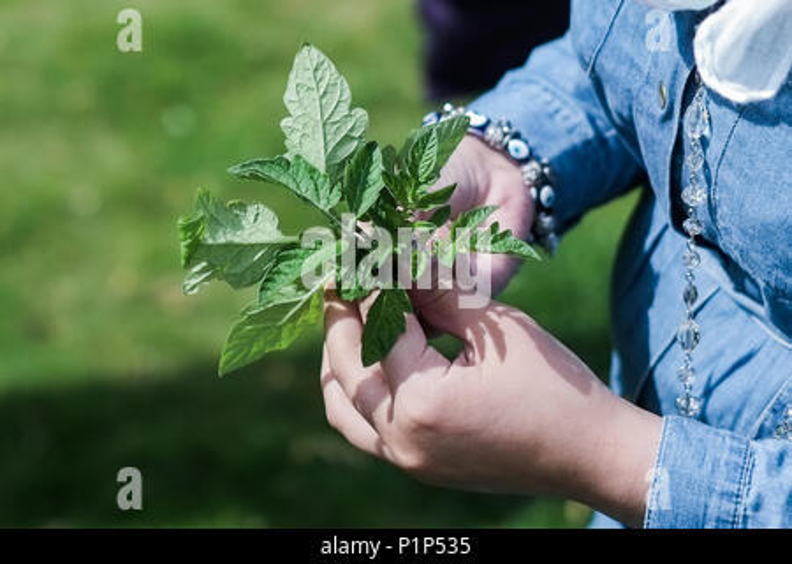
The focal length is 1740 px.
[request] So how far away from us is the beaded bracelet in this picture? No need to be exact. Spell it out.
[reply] Sixty-nine centimetres.
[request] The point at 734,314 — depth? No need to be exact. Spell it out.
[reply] Sixty-four centimetres.
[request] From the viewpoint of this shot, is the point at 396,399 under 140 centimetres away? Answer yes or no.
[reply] Yes.
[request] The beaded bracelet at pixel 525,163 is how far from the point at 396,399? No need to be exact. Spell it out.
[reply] Fourteen centimetres.
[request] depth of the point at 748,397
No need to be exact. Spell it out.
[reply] Sixty-two centimetres.
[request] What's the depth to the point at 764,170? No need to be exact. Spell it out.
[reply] Fifty-six centimetres.
